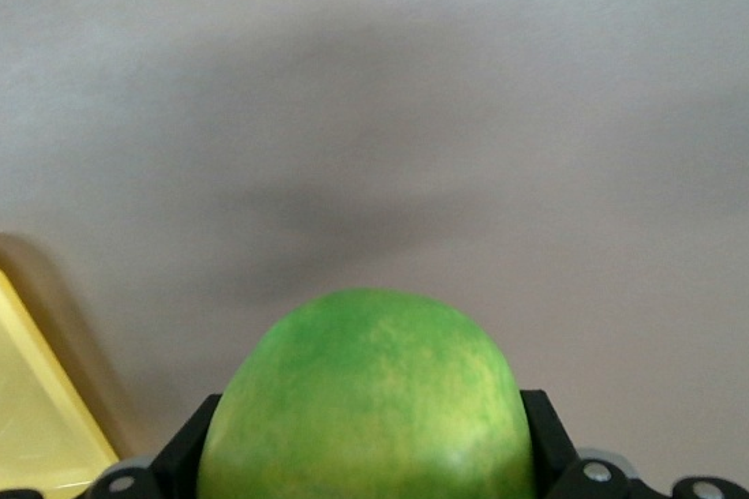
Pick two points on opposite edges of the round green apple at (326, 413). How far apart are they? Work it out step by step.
Physical size ≈ 7.3 cm
Opposite edges: (214, 413), (524, 413)
Size in pixels = 524 - 214 = 310 px
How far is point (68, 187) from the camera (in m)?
0.357
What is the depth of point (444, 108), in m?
0.321
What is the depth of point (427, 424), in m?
0.109
